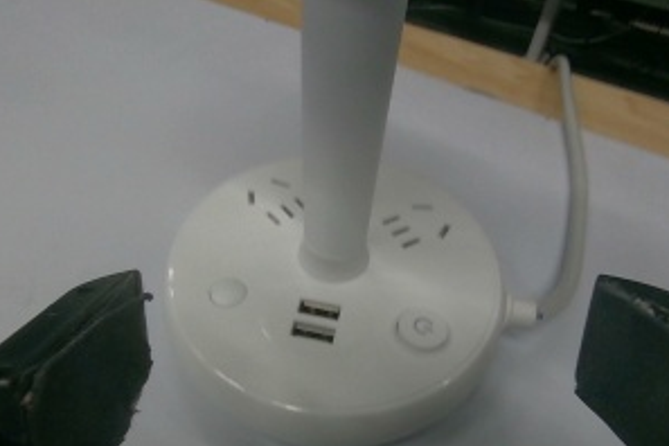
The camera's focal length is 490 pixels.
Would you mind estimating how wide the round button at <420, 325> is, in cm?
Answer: Maybe 1.6cm.
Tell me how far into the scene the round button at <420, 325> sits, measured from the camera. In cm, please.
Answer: About 15.2cm.
